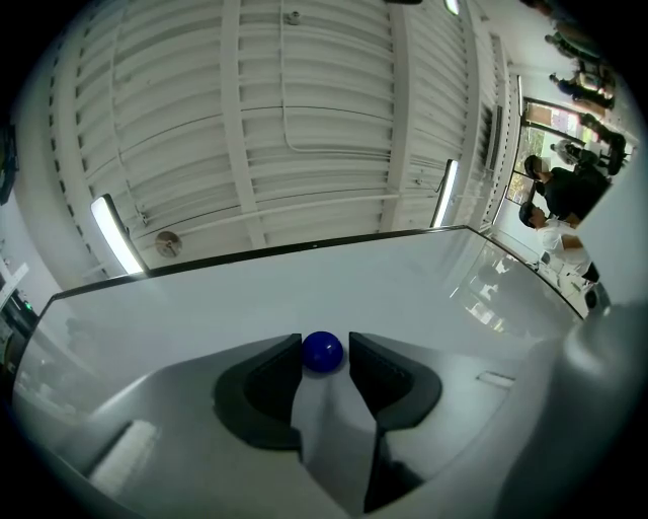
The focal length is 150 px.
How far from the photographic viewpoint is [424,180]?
5.358 ft

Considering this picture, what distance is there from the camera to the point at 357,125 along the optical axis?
103.5 cm

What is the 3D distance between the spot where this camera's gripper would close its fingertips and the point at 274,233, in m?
1.359

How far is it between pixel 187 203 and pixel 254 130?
0.724m

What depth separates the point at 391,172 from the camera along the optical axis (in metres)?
1.396

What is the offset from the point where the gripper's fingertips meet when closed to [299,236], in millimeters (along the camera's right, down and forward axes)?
(-245, -293, 1368)

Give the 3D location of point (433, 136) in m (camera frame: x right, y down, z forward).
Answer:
(1.331, -1.506, 1.293)

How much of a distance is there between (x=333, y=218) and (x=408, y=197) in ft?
3.461

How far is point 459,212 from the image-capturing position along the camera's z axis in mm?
2126

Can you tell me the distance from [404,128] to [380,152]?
33.3 centimetres

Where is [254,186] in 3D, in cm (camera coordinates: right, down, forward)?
(-52.7, -57.7, 104.8)

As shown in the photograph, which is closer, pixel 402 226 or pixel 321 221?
pixel 321 221

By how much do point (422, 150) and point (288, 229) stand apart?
5.871 ft

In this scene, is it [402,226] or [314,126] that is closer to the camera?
[314,126]

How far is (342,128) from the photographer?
101.8 centimetres

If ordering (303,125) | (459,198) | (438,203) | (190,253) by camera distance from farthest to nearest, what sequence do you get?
(459,198)
(438,203)
(190,253)
(303,125)

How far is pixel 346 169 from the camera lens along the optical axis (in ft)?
4.102

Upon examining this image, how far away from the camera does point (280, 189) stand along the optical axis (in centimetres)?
114.2

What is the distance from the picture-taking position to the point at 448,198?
1354mm

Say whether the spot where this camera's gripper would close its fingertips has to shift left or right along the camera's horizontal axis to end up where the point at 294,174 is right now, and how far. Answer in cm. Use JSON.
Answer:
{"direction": "left", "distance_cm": 24.1}

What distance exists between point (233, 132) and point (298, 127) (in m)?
0.474

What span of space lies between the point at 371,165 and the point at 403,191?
441 mm

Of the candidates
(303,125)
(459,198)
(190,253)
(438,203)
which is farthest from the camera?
(459,198)

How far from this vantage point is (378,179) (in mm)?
1434

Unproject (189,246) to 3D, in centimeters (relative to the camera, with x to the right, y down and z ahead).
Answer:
(-114.5, -12.3, 106.6)

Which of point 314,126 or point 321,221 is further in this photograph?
point 321,221
